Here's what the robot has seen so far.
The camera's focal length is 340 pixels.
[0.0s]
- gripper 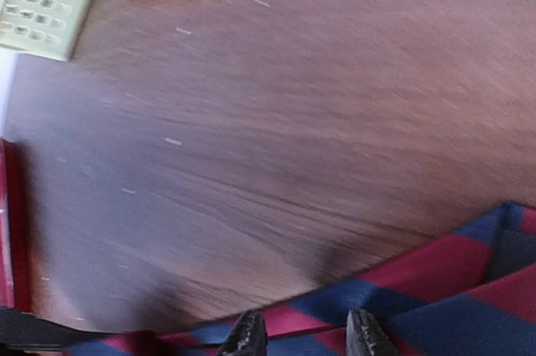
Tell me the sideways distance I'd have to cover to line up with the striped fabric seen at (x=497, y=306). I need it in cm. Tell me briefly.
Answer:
Close to 5.1 centimetres right.
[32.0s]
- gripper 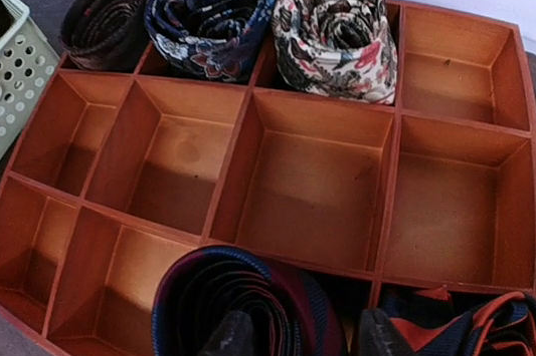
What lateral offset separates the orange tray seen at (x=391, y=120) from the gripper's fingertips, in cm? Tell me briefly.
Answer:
Best guess: 4.8 centimetres right.
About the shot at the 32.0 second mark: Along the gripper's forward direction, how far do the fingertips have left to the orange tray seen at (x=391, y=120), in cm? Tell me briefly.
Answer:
The orange tray seen at (x=391, y=120): 10.9 centimetres.
